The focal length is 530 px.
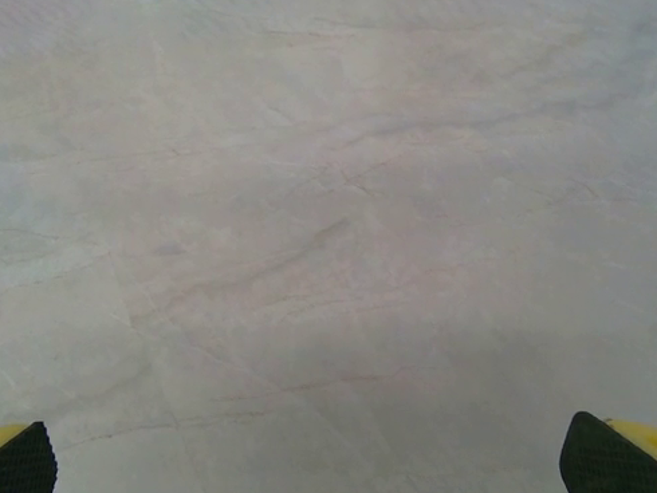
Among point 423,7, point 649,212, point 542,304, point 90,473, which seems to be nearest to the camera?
point 90,473

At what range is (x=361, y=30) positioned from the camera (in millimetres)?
309

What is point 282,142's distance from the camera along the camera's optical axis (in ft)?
0.833

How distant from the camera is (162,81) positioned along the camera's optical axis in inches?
11.53

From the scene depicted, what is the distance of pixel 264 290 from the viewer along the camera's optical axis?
0.203 meters

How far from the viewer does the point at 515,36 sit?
0.965 ft

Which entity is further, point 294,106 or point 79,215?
point 294,106

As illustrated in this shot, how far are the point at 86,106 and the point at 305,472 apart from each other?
0.229 m

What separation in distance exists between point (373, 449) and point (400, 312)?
0.165ft

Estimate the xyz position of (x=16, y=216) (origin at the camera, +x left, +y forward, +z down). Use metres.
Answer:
(0.145, 0.236, -0.014)

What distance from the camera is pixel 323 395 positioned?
0.577ft

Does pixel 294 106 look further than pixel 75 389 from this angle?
Yes

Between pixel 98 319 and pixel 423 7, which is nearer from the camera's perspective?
pixel 98 319

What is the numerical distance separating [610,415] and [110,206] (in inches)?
8.35

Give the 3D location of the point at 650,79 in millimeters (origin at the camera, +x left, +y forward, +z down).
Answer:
(-157, 264, -82)

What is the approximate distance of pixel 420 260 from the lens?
0.207 metres

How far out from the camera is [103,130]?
0.270 m

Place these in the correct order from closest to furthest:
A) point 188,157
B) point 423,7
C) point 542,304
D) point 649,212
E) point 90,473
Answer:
point 90,473 < point 542,304 < point 649,212 < point 188,157 < point 423,7

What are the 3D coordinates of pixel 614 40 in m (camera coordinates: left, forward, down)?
(-0.151, 0.286, -0.109)

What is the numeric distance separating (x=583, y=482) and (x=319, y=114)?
21.1cm

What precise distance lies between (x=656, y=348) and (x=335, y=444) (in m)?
0.111

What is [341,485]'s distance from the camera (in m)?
0.158

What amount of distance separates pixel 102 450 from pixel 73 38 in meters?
0.273
